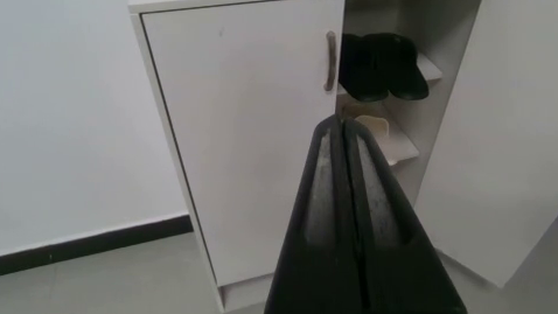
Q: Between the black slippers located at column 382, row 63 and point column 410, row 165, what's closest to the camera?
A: The black slippers located at column 382, row 63.
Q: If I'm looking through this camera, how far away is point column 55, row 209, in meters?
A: The depth is 0.962 m.
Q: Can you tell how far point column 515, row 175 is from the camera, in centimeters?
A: About 68.2 cm from the camera.
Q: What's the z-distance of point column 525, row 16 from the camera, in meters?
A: I'd say 0.517 m.
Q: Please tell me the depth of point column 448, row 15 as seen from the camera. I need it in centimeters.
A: About 63.7 cm.
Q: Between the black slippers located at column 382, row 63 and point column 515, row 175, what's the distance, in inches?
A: 12.8 in or so.
